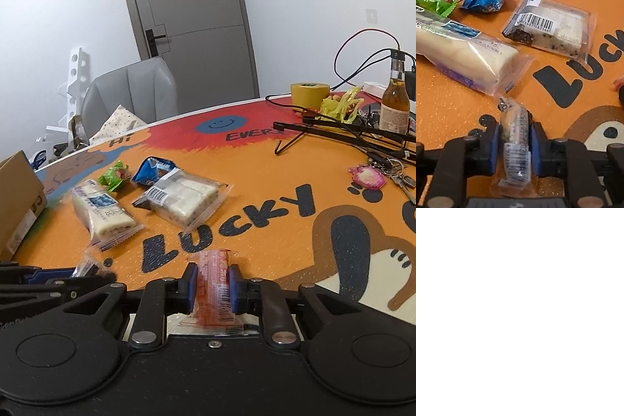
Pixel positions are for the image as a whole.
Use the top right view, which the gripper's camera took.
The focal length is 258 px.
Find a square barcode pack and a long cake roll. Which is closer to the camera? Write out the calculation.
Square barcode pack: pixel (552, 28), depth ≈ 21.7 cm
Long cake roll: pixel (449, 47), depth ≈ 18.5 cm
Comparison: 18.5 < 21.7
Answer: long cake roll
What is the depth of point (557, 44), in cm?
22.3
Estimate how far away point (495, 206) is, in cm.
5.9
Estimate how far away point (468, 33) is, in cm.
19.2
